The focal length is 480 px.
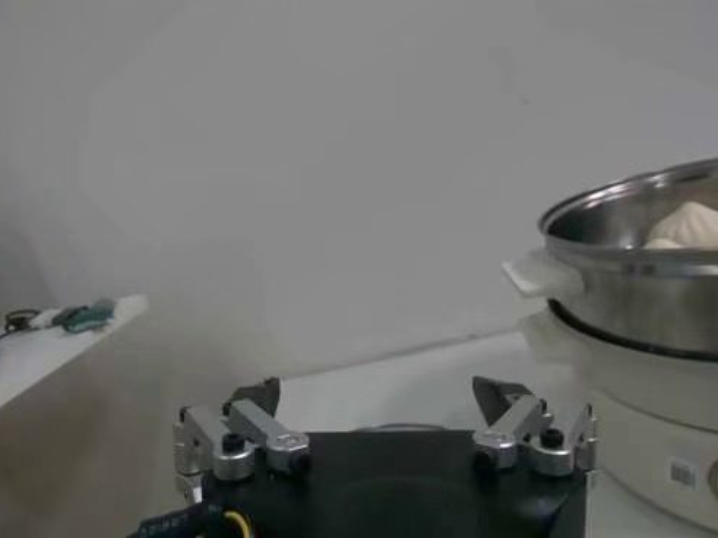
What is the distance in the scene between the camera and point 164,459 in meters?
0.862

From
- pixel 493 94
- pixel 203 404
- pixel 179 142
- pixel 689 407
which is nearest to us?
pixel 689 407

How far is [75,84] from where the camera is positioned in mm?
709

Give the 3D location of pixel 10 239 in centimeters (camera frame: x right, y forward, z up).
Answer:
(-57.8, 78.3, 5.0)

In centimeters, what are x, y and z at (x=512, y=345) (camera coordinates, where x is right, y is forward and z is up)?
(22.3, 70.4, -11.2)

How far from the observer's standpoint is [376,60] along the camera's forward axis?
2.180 feet

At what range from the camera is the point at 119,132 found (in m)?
0.721

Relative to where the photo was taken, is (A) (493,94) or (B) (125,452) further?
(B) (125,452)

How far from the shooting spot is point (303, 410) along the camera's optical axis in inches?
26.44

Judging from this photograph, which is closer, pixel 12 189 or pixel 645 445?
pixel 645 445

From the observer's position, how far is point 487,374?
0.641 metres

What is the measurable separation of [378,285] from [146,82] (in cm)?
45.5

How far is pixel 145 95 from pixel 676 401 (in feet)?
2.412

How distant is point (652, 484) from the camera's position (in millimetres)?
362

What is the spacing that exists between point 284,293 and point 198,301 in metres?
0.146

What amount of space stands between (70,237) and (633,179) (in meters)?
0.800

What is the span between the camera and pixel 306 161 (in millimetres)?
708

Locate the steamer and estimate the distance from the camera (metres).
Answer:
(685, 294), 0.297 metres
